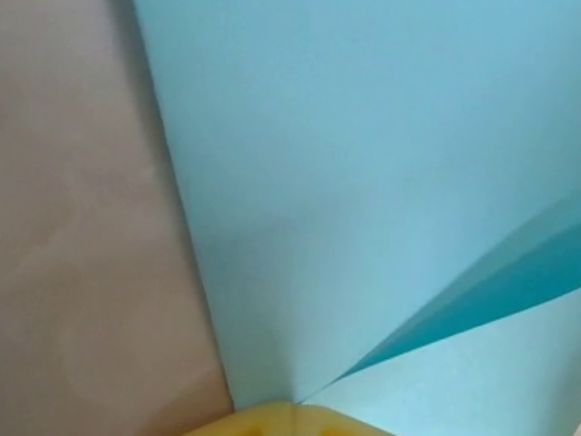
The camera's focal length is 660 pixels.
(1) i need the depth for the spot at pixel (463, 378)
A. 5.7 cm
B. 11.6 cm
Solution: B
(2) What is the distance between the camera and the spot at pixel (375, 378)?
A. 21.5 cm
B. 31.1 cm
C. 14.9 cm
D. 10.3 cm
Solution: D
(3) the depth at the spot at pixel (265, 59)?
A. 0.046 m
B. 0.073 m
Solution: B
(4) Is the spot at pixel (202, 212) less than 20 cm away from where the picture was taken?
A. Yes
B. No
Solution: A
